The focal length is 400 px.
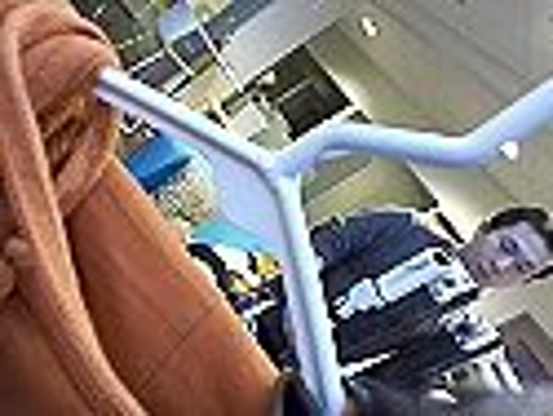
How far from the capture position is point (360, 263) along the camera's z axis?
1118mm

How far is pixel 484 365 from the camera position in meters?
1.03

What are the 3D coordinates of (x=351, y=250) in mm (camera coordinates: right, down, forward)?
(206, 117, 1120)

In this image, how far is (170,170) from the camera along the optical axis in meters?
1.72

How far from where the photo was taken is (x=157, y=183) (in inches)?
68.48

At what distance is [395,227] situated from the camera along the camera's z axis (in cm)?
112.7

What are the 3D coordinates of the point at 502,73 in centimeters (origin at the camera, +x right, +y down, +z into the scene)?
(169.5, -101.9, 317.0)

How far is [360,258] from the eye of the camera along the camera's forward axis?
112.2 cm

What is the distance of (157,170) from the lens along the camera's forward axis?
5.558 feet

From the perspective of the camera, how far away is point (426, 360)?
40.28 inches

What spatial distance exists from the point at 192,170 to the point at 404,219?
969 mm

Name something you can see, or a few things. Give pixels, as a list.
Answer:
- hanger (285, 210)
